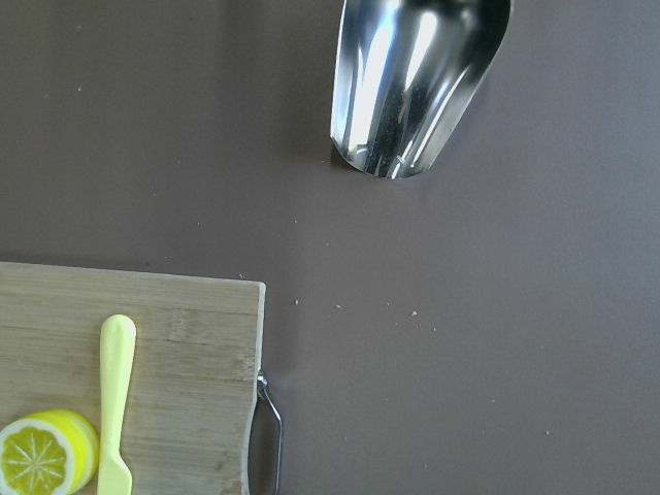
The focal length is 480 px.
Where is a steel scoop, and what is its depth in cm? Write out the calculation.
Position in the image: (414, 57)
Endpoints: (335, 79), (474, 91)
Apparent size = sqrt((474 - 335)**2 + (91 - 79)**2) = 140 px
Real size ~ 8.5 cm
Depth = focal length * real size / apparent size = 480 * 8.5 / 140 = 29.1 cm
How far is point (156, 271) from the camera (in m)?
0.33
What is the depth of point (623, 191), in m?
0.32
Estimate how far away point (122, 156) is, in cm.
33.1
